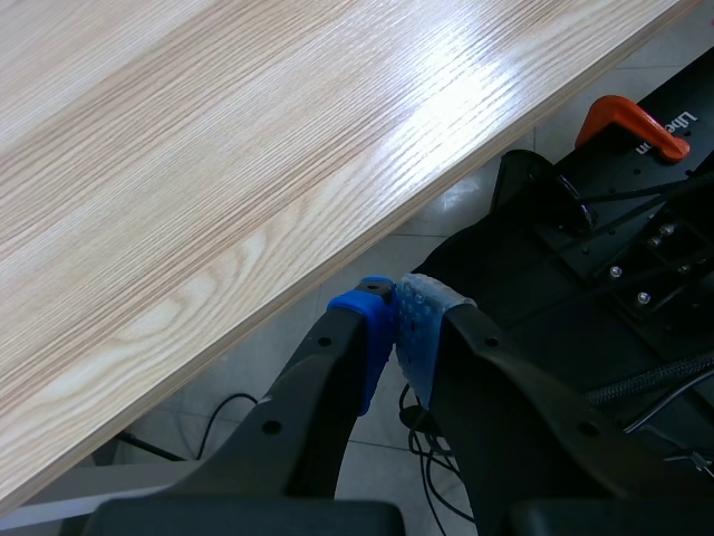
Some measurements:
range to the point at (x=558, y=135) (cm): 100
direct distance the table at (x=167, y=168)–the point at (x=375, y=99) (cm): 12
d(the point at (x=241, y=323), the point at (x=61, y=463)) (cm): 11
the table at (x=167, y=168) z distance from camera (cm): 24
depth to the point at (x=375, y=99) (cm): 23
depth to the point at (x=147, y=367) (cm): 20
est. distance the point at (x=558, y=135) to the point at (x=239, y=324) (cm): 101
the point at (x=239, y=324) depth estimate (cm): 20
